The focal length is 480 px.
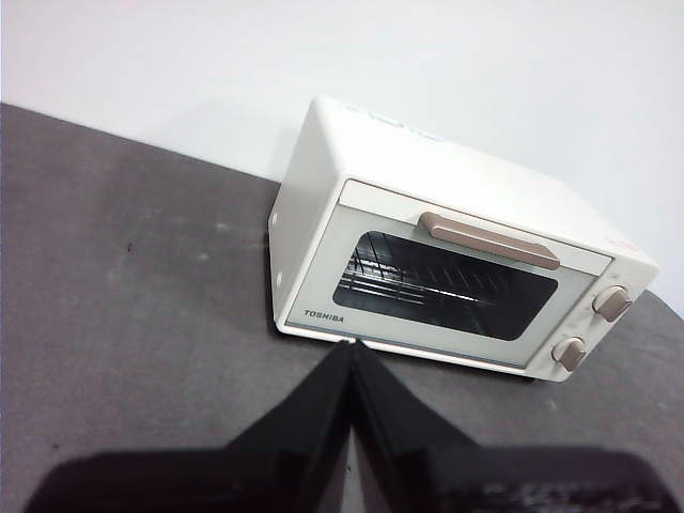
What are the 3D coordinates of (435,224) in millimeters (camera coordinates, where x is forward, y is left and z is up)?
(400, -71, 27)

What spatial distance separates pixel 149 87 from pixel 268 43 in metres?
0.18

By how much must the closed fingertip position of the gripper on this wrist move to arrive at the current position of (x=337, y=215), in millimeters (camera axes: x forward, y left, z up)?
(280, 12, 65)

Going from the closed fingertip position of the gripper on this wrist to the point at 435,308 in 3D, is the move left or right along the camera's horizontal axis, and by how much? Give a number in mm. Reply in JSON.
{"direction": "right", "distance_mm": 86}

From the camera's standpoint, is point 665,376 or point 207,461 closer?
point 207,461

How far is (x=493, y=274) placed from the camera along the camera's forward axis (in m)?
0.48

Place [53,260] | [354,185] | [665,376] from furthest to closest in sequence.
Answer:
[665,376] > [53,260] > [354,185]

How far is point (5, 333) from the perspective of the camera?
0.38m

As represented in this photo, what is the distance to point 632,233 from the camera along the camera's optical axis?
1009 mm

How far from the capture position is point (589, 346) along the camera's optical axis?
54.9 centimetres

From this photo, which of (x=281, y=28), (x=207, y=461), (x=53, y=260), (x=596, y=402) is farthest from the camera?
(x=281, y=28)

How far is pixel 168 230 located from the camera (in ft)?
1.89

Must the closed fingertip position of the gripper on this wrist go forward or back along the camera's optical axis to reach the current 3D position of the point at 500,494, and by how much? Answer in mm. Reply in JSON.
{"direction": "back", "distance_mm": 72}

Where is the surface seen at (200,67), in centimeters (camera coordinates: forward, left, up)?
(68.5, 21.0, 26.6)

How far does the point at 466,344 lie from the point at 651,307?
0.68m

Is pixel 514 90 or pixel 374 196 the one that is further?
pixel 514 90

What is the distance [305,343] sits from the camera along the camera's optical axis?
0.51m

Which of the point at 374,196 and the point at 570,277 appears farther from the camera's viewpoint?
the point at 570,277

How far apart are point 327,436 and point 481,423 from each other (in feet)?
1.54

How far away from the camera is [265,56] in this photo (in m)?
0.69

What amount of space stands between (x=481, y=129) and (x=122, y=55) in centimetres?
55.2

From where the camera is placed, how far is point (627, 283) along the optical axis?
1.658 feet

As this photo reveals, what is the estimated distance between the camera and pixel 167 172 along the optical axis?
0.69 m

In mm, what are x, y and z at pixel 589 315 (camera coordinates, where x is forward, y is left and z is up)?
(522, -256, -63)

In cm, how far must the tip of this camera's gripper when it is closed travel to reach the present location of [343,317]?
35.3

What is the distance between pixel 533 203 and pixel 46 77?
64.7 centimetres

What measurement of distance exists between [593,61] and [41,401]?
0.86m
